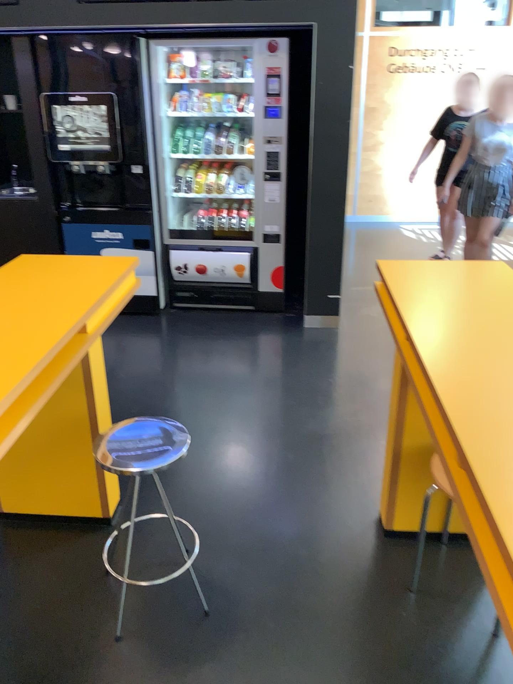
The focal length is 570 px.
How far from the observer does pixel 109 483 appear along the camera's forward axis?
213cm

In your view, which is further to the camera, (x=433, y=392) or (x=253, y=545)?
(x=253, y=545)

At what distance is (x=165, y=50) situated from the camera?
365 cm

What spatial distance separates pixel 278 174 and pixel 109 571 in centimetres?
285

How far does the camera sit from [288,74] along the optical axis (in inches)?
149

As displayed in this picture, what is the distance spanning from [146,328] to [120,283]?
175 centimetres

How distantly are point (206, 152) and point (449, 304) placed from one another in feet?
8.99

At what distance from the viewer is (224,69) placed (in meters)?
3.76

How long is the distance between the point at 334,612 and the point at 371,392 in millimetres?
1494

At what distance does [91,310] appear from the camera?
6.52ft

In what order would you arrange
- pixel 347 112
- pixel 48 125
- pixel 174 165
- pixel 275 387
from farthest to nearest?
pixel 174 165 > pixel 48 125 > pixel 347 112 > pixel 275 387

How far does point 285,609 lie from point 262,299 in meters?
2.72

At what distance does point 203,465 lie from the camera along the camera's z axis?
100 inches

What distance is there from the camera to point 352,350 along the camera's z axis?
366 cm

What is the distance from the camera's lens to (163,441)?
166cm

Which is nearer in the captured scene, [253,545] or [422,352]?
[422,352]

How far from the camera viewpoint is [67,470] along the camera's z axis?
2.11 meters

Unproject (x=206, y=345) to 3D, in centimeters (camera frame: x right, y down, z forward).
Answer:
(-33, 7, 373)

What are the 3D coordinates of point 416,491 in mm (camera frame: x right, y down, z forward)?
(579, 564, 2043)

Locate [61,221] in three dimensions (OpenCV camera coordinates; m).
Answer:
(-1.37, -0.80, 4.03)

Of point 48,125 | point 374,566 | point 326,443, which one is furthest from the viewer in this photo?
point 48,125

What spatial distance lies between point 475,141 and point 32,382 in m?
3.65

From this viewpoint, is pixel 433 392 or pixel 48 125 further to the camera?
pixel 48 125
